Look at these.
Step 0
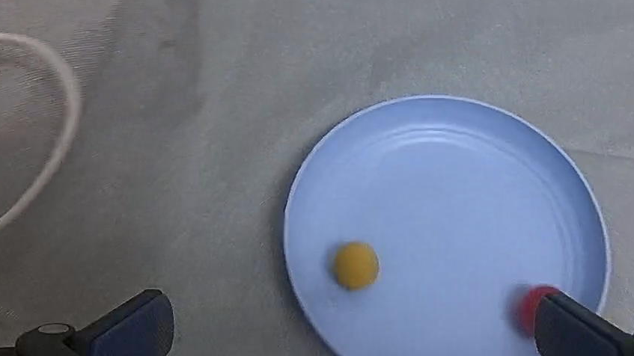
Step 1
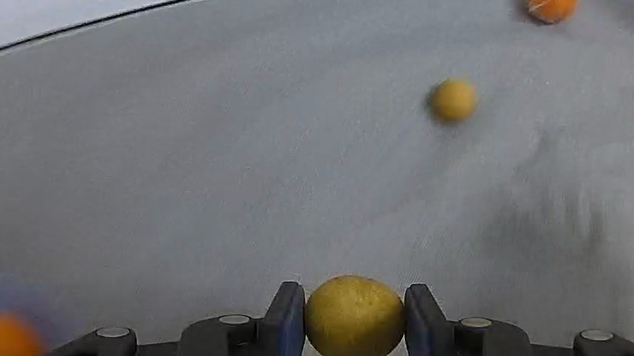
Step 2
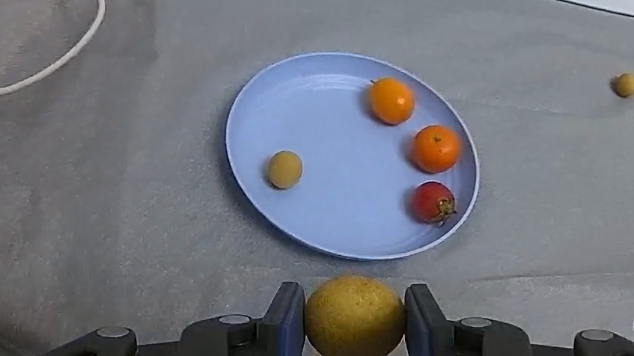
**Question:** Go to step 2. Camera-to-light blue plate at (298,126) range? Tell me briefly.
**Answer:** 0.438 m from the camera.

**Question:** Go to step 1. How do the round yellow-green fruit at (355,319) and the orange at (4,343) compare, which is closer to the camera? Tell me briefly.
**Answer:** Looks like the round yellow-green fruit.

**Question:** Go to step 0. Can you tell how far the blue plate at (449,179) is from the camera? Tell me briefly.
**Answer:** Depth: 0.352 m.

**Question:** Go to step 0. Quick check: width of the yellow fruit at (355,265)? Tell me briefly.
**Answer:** Best guess: 0.027 m.

